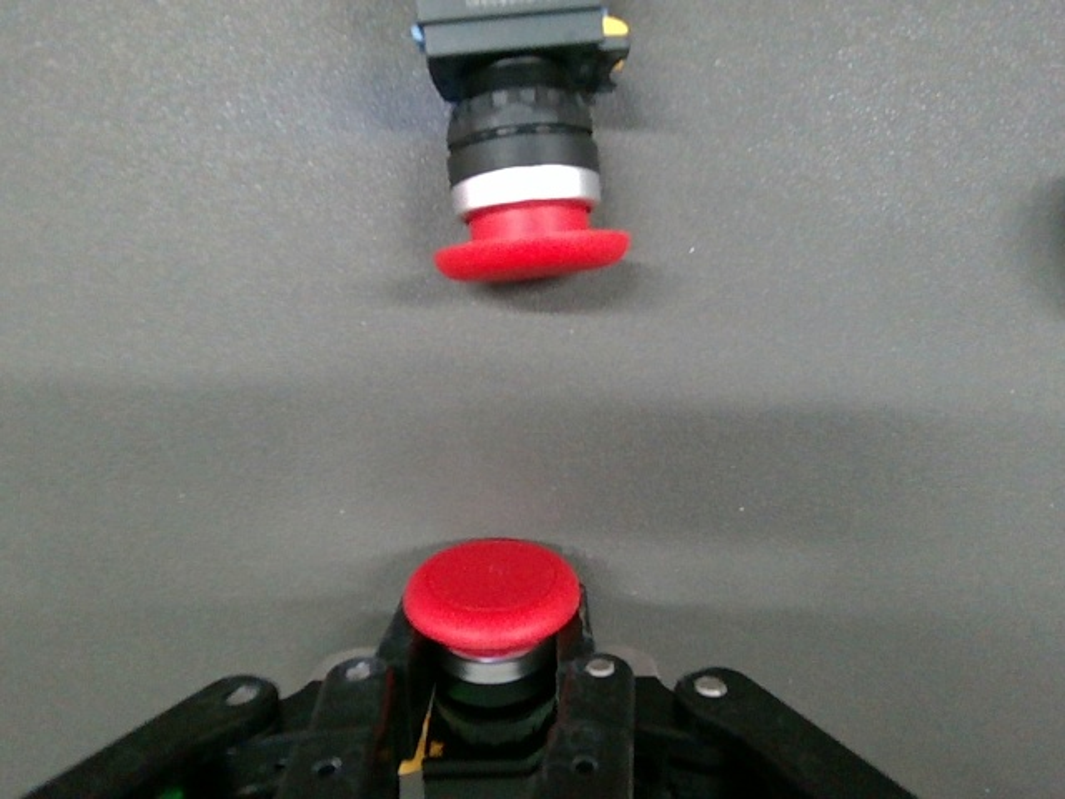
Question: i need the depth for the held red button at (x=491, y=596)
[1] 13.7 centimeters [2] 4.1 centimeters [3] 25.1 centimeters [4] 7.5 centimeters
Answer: 1

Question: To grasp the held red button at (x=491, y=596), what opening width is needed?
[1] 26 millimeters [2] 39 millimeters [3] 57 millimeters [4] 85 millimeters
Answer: 2

